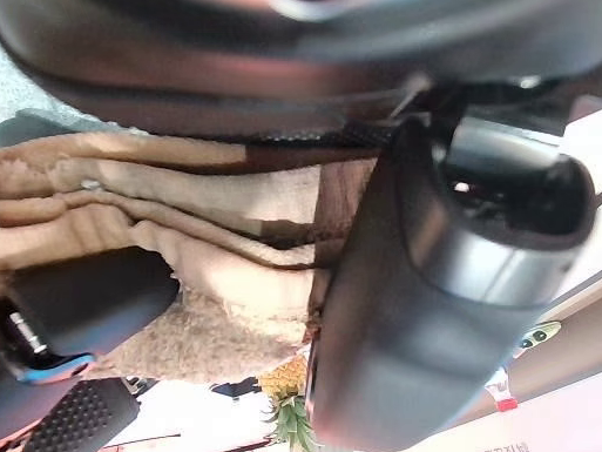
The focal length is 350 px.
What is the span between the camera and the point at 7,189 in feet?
0.282

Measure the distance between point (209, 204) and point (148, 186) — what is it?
0.62 inches

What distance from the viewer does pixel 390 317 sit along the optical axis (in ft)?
0.206

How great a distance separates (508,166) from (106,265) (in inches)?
3.50

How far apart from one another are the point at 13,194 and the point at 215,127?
0.057 m

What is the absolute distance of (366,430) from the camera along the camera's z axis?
8.3cm

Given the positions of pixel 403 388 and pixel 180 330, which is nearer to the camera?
pixel 403 388

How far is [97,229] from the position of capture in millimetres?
88

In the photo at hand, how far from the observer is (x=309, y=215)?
0.088m

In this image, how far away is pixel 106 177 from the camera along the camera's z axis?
0.293 ft

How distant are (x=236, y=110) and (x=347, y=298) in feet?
0.136

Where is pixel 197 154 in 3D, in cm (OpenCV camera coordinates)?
(-2.5, -1.7, 8.8)

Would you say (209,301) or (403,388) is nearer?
(403,388)

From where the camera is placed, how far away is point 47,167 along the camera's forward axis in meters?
0.088

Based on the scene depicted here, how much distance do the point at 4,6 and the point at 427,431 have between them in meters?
0.108

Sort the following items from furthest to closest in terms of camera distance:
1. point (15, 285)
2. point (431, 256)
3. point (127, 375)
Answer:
point (127, 375) > point (15, 285) > point (431, 256)

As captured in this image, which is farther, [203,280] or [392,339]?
[203,280]

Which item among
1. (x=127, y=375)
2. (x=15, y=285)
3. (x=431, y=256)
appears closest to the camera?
(x=431, y=256)

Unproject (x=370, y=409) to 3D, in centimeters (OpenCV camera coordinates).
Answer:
(1.5, 4.1, 7.8)

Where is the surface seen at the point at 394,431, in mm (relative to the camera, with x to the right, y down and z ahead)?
(22, 48, 81)

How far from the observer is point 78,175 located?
0.089 m

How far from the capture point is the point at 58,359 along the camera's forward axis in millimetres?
77
